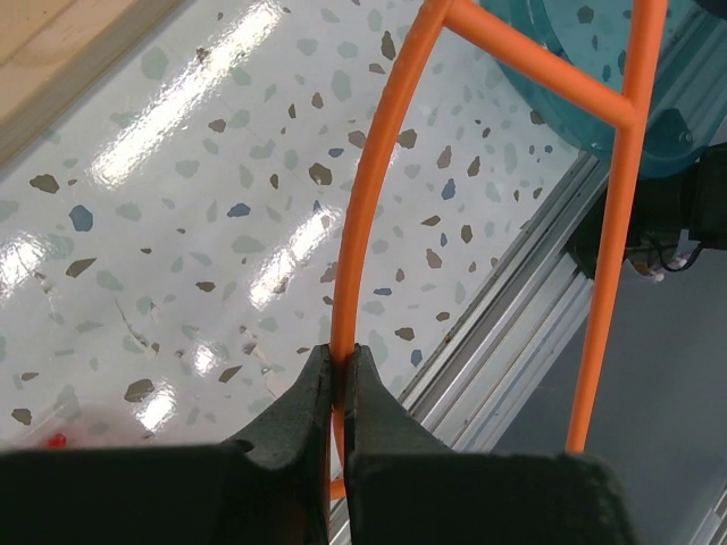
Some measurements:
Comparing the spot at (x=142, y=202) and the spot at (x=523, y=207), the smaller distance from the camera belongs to the spot at (x=142, y=202).
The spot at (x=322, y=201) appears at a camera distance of 0.329 m.
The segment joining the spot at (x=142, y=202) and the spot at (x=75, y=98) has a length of 0.067 m.
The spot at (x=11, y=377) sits 0.265 m from the camera.
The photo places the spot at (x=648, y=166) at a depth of 0.358 m.
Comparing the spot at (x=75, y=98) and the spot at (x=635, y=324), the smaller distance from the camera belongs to the spot at (x=75, y=98).
